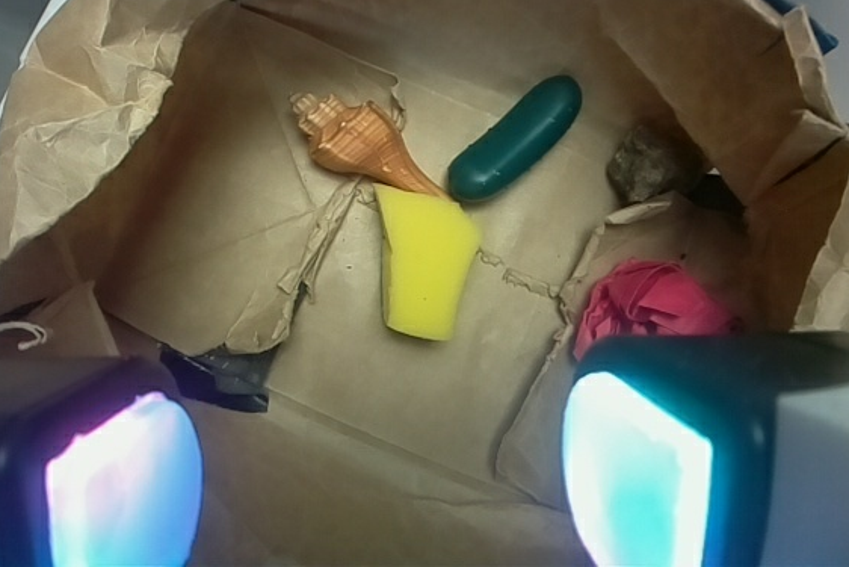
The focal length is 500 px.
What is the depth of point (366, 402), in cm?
21.3
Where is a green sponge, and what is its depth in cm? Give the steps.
Location: (428, 266)
Opposite edges: (425, 196), (436, 341)
Size in the image = √((436 − 425)² + (341 − 196)²) = 145 px
True size ≈ 5.6 cm
Distance from the camera = focal length × true size ÷ size in the image = 500 × 5.6 ÷ 145 = 19.3 cm
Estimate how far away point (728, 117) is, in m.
0.160
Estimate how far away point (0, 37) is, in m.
0.319
